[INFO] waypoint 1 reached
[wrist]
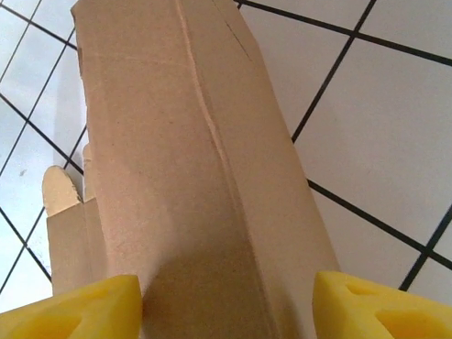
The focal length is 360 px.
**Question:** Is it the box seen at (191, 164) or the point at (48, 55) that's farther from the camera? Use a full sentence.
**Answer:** From the camera's viewpoint, the farther of the box seen at (191, 164) and the point at (48, 55) is the point at (48, 55).

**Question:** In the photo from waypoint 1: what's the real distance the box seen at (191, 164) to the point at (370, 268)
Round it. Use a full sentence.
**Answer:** The distance from the box seen at (191, 164) to the point at (370, 268) is 6 inches.

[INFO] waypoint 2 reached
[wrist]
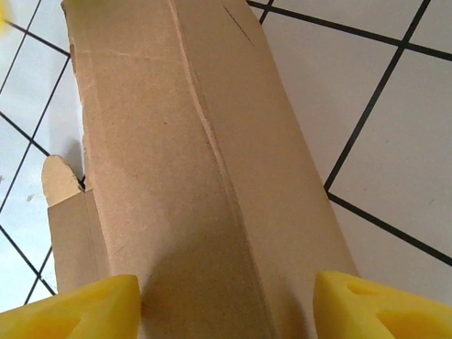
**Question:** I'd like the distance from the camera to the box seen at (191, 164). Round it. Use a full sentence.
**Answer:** The camera is separated from the box seen at (191, 164) by 4 inches.

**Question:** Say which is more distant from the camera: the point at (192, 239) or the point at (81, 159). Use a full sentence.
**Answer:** Between the point at (192, 239) and the point at (81, 159), the greater distance from the camera belongs to the point at (81, 159).

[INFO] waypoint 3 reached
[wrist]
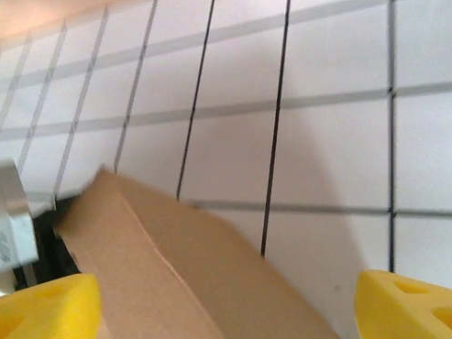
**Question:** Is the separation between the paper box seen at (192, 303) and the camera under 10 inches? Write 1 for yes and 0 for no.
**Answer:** 1

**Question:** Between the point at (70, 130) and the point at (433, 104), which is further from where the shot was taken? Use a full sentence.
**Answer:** Measured from the camera, the farther of the point at (433, 104) and the point at (70, 130) is the point at (70, 130).

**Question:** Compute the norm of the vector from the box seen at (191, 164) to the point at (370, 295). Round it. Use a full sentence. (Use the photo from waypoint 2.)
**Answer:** The distance of the box seen at (191, 164) from the point at (370, 295) is about 2 inches.

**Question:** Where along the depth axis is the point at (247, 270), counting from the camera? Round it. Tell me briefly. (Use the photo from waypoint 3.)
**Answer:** The camera depth at the point at (247, 270) is 10 inches.

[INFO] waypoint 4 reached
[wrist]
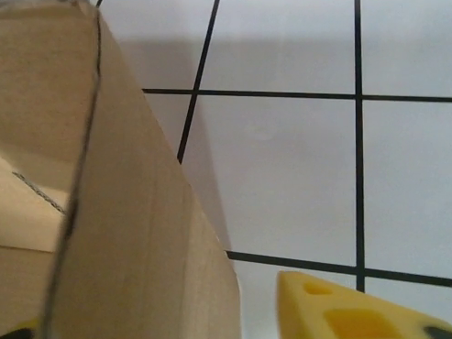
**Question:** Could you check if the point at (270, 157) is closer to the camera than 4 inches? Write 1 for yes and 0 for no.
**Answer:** 0

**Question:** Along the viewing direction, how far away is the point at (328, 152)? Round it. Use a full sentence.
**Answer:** The range from the camera to the point at (328, 152) is 8 inches.

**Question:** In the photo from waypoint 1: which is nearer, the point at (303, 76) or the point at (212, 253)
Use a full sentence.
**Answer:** From the camera's viewpoint, the closer of the point at (303, 76) and the point at (212, 253) is the point at (212, 253).

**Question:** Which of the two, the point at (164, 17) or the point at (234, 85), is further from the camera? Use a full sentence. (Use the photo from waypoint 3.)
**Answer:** Of the pair the point at (164, 17) and the point at (234, 85), the one farther out is the point at (164, 17).

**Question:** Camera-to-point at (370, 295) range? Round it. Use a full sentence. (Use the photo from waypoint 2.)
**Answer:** Relative to the camera, the point at (370, 295) sits at a depth of 3 inches.

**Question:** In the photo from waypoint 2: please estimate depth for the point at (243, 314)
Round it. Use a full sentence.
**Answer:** The camera sees the point at (243, 314) at a depth of 3 inches.

